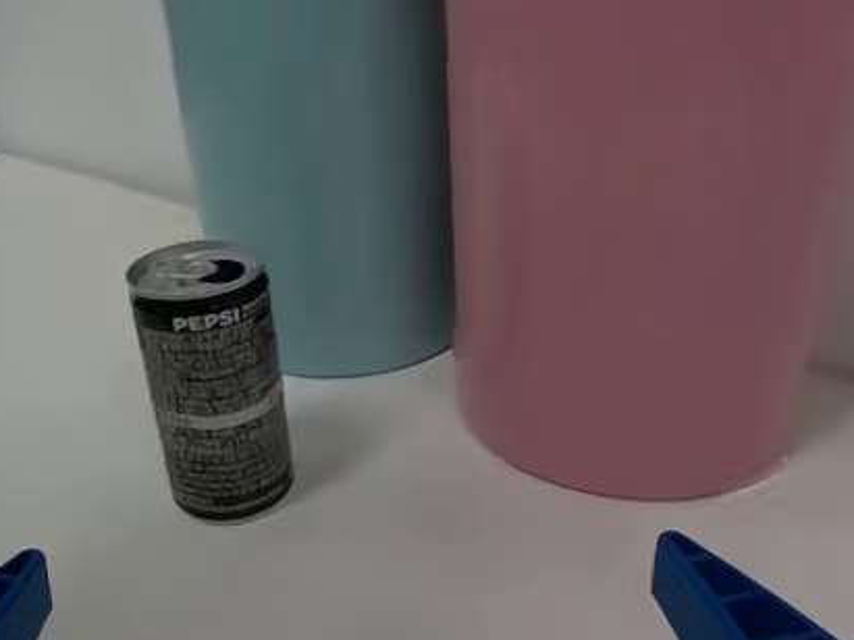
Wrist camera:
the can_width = 50 mm
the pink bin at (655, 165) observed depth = 257 mm
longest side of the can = 113 mm
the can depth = 299 mm
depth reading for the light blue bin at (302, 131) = 365 mm
